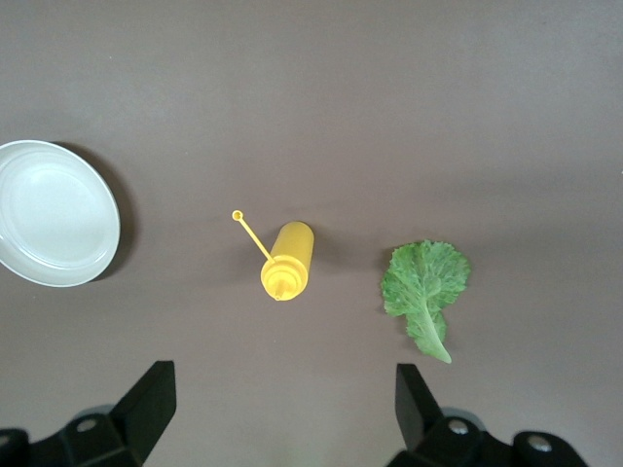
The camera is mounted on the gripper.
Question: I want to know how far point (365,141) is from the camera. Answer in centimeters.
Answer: The camera is 46.7 cm from point (365,141).

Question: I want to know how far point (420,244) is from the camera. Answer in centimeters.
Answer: The camera is 49.9 cm from point (420,244).

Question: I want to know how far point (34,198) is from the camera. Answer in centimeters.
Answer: The camera is 50.5 cm from point (34,198).

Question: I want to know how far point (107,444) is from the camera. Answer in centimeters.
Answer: The camera is 9.8 cm from point (107,444).

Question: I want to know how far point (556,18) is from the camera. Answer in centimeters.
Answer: The camera is 41.9 cm from point (556,18).

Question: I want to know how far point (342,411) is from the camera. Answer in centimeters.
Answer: The camera is 58.4 cm from point (342,411).

